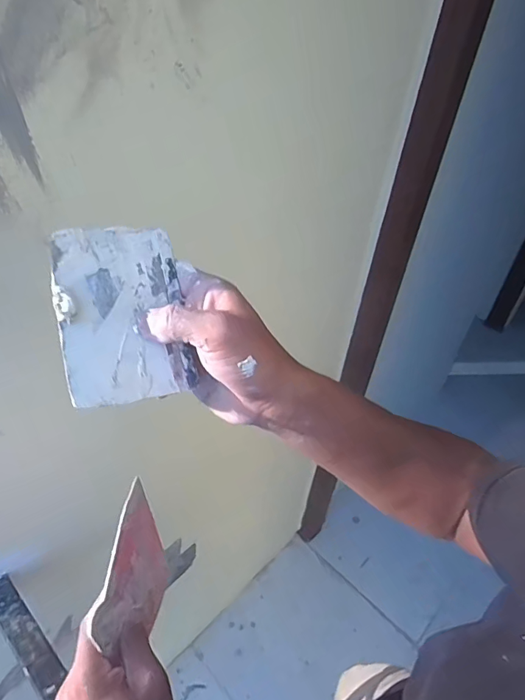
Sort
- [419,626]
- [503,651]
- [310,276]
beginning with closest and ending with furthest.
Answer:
[503,651]
[310,276]
[419,626]

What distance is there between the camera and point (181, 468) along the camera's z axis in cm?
147.3

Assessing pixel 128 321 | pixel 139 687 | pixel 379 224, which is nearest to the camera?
pixel 128 321

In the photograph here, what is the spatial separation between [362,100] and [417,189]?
0.659 feet

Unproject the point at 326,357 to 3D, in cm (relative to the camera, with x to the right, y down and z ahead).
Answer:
(16.2, 1.9, 112.6)

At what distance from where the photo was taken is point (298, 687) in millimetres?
1305

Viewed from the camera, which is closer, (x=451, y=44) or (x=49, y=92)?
(x=49, y=92)

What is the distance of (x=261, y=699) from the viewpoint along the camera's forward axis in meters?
1.271

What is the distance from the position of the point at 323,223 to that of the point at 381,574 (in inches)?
48.45

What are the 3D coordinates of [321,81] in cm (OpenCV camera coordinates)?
(10.8, -48.9, 81.5)

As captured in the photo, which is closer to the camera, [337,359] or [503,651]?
[503,651]

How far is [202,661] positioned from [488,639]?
1338mm

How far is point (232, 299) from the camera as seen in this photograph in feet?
0.998

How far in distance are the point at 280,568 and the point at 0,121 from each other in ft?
5.080

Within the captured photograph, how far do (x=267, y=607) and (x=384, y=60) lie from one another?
4.967 ft

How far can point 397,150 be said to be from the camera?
829 millimetres

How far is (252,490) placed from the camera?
1559 mm

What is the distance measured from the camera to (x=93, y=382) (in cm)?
27.5

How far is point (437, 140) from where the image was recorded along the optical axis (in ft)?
2.736

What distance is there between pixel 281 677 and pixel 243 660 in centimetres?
12.0

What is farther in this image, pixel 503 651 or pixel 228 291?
pixel 228 291

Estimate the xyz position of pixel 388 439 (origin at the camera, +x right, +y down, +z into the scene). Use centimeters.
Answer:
(10.0, 7.1, 35.5)

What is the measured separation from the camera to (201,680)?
1.282 m
